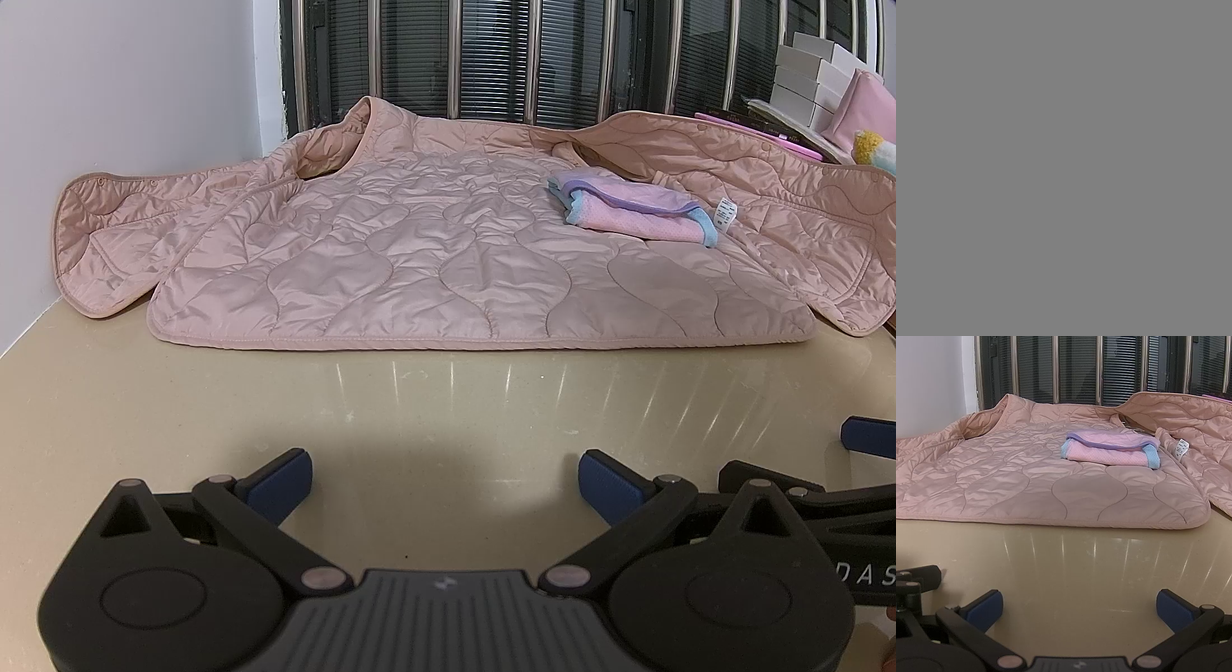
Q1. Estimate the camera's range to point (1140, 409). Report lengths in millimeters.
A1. 526

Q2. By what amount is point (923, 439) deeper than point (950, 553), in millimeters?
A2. 388

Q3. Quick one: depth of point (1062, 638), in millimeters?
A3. 126

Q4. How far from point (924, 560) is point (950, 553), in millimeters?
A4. 28

